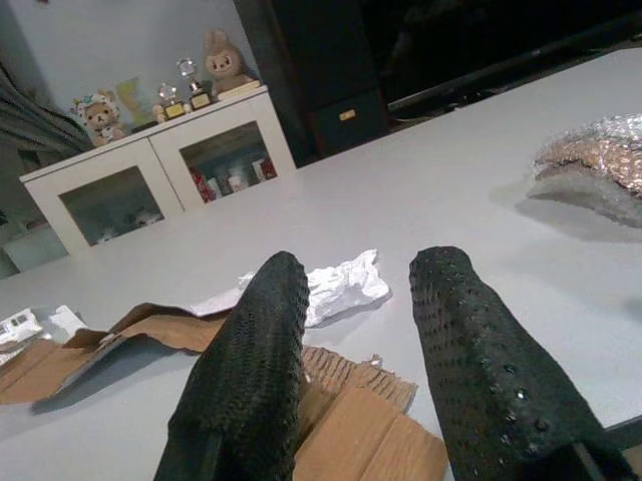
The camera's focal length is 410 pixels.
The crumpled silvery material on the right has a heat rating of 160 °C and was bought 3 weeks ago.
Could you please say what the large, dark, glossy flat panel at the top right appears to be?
A television screen
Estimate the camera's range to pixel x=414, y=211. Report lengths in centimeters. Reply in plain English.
Roughly 41.1 centimetres.
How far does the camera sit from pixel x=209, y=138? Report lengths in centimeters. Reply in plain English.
The camera is 111.5 centimetres from pixel x=209, y=138.
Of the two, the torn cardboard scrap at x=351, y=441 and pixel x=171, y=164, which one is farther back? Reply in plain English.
Pixel x=171, y=164 is more distant.
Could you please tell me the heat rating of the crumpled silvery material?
160 °C
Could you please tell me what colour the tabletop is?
White or pale grey
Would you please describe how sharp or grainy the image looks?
Slightly soft and grainy
